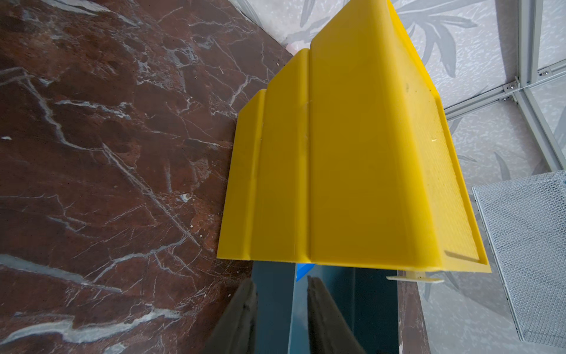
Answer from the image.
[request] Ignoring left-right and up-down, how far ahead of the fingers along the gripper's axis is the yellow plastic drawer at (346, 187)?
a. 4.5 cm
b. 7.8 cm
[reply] a.
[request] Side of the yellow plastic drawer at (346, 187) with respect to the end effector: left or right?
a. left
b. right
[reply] b.
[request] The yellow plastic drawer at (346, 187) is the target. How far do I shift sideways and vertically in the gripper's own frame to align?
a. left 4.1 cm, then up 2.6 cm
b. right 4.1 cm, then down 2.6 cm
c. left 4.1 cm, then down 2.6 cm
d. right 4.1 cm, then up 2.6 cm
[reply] d.
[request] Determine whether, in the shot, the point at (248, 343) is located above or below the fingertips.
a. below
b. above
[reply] a.
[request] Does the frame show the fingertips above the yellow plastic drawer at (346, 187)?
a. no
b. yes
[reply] a.
